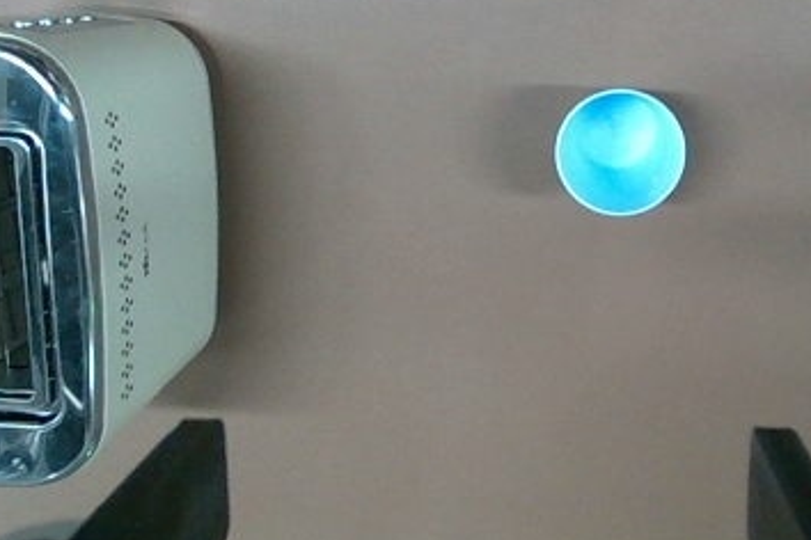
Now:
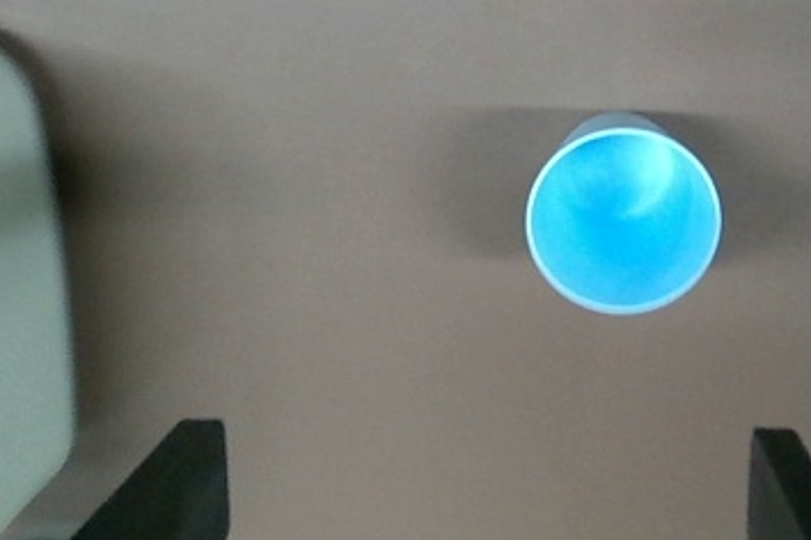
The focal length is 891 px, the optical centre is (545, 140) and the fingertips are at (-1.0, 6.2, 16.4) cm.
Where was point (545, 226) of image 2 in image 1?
[567, 156]
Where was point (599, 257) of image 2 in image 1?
[603, 176]
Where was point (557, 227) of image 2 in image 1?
[576, 156]
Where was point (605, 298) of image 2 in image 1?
[607, 206]
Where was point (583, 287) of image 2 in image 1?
[591, 197]
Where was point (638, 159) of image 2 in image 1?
[630, 110]
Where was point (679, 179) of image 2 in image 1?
[658, 125]
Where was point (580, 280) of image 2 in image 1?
[590, 192]
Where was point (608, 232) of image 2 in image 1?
[610, 159]
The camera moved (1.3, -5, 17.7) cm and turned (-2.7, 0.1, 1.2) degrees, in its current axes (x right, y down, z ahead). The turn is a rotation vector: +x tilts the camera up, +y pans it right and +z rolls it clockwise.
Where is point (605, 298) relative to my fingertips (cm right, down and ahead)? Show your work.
Same point in image 1: (607, 206)
Lens distortion: small
Without the rotation = (607, 206) rotated by (2.7, -0.1, -1.2) degrees = (606, 163)
Parallax in y = 163 - 298 = -135 px
Pixels from centre = 163 - 140 = 23 px
Depth = (focal length × move down - pixels from centre × move ahead) / parallax = (891 × (-5) - 23 × 17.7) / (-135) = (-4455 - 407.1) / (-135) = -4862.1 / (-135) = 36.0 cm
Right of the camera = (x - centre x) × depth / focal length = (605 - 545) × 36.0 / 891 = 2.4 cm
Down from the camera = (y - centre y) × depth / focal length = (298 - 140) × 36.0 / 891 = 6.4 cm
From the fingertips = (right, down, depth) - fingertips = (2.4, 6.4, 36.0) - (-1.0, 6.2, 16.4) = (3.4, 0.2, 19.6) cm
If I closed now, would that point be between the fingertips? no
